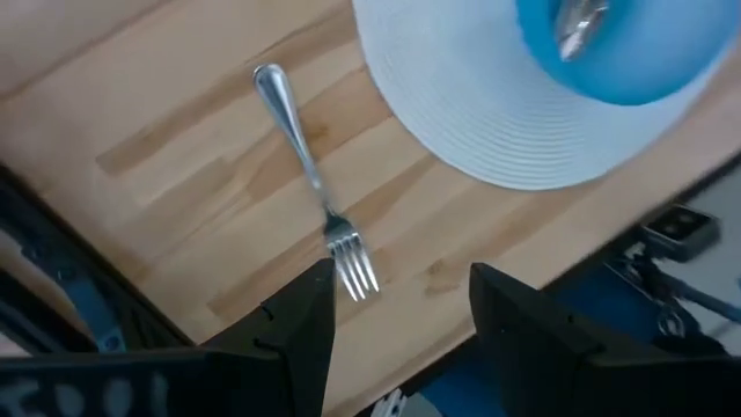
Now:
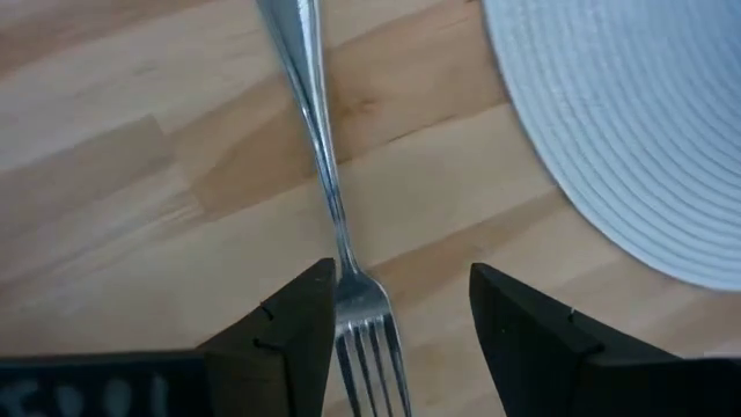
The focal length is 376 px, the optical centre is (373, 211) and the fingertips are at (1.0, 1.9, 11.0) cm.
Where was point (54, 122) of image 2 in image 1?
[177, 168]
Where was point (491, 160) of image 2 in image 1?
[392, 145]
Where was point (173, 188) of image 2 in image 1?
[236, 190]
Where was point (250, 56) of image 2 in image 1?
[261, 120]
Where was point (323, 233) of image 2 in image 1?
[314, 199]
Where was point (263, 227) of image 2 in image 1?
[284, 201]
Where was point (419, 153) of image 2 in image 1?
[355, 149]
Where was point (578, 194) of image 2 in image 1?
[442, 154]
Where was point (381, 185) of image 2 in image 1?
[338, 169]
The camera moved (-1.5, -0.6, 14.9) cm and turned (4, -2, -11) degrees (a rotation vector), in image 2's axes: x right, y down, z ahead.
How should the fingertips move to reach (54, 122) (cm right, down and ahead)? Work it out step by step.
Same point in image 1: (177, 168)
Lens distortion: small
With the camera's turn undone = (177, 168) rotated by (-4, 2, 11) degrees = (204, 160)
Shift in x = 204 - 54 = 150 px
Pixels from centre = 204 - 373 = -169 px
Depth = (focal length × move right - pixels from centre × move ahead) / shift = (376 × (-1.5) - (-169) × 14.9) / 150 = (-564 - (-2518.1)) / 150 = 1954.1 / 150 = 13.0 cm
Right of the camera ≈ -11.2 cm
Down from the camera ≈ -3.2 cm
Offset = (right, down, depth) - fingertips = (-11.2, -3.2, 13.0) - (1.0, 1.9, 11.0) = (-12.2, -5.1, 2.0) cm
Between the fingers? no
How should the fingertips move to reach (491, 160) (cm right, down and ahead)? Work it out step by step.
Same point in image 1: (392, 145)
Lens distortion: small
With the camera's turn undone = (392, 145) rotated by (-4, 2, 11) degrees = (415, 178)
Shift in x = 415 - 491 = -76 px
Pixels from centre = 415 - 373 = 42 px
Depth = (focal length × move right - pixels from centre × move ahead) / shift = (376 × (-1.5) - 42 × 14.9) / (-76) = (-564 - 625.8) / (-76) = -1189.8 / (-76) = 15.7 cm
Right of the camera = (x - centre x) × depth / focal length = (491 - 373) × 15.7 / 376 = 4.9 cm
Down from the camera = (y - centre y) × depth / focal length = (160 - 211) × 15.7 / 376 = -2.1 cm
Offset = (right, down, depth) - fingertips = (4.9, -2.1, 15.7) - (1.0, 1.9, 11.0) = (3.9, -4.0, 4.7) cm
Between the fingers? no
